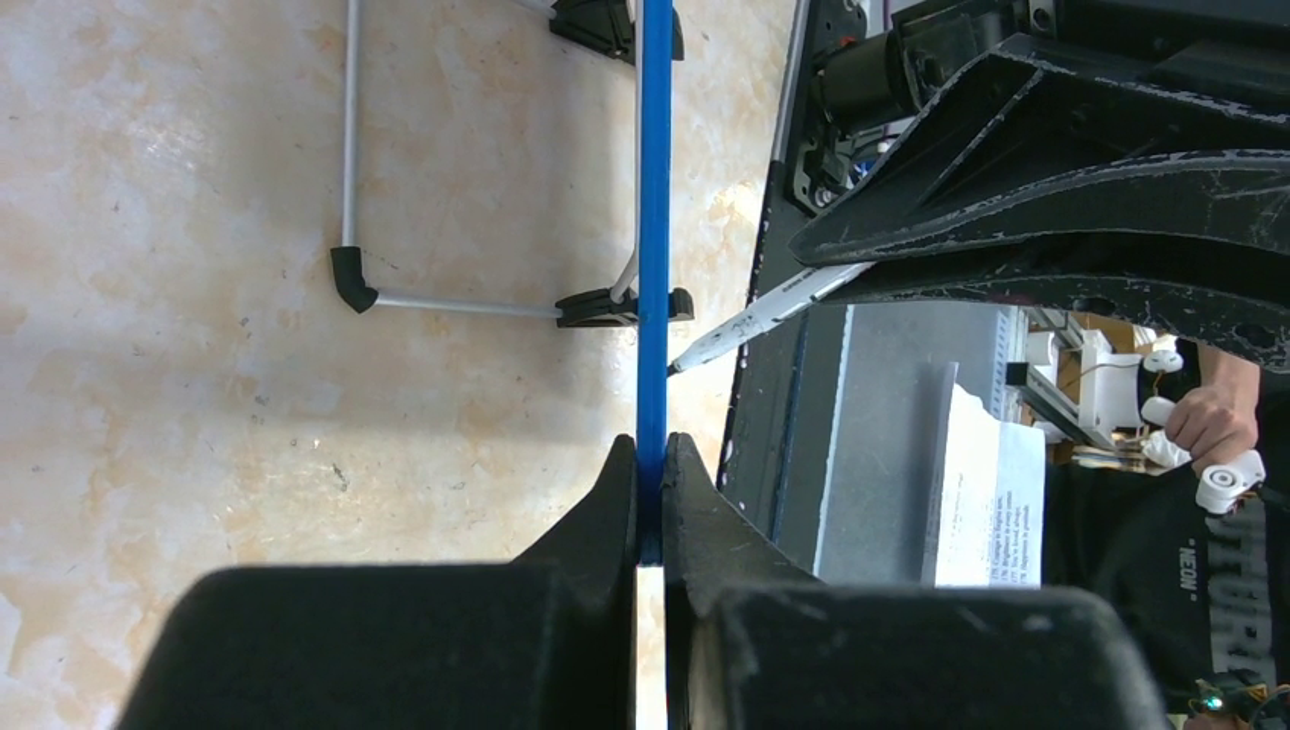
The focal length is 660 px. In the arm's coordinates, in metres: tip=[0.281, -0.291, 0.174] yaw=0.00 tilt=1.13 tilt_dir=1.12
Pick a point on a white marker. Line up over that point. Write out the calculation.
White marker: pixel (813, 285)
Spot straight below the gripper: (387, 434)
Gap right in the image ≈ 0.063 m
Gap up in the image ≈ 0.047 m
Image right, in the arm's axes = (cos(yaw), sin(yaw)) = (cos(0.00), sin(0.00)) = (1.000, 0.000)
Image up, in the arm's axes = (-sin(yaw), cos(yaw)) = (0.000, 1.000)
Move = gap right × image right + gap up × image up = 0.063 × (1.000, 0.000) + 0.047 × (0.000, 1.000) = (0.063, 0.047) m
New position = tip + move = (0.281, -0.291) + (0.063, 0.047) = (0.344, -0.244) m
Length of the move = √(0.063² + 0.047²) = 0.079 m
Already lined up (within 0.02 m)? 0.079 ≥ 0.02, so no
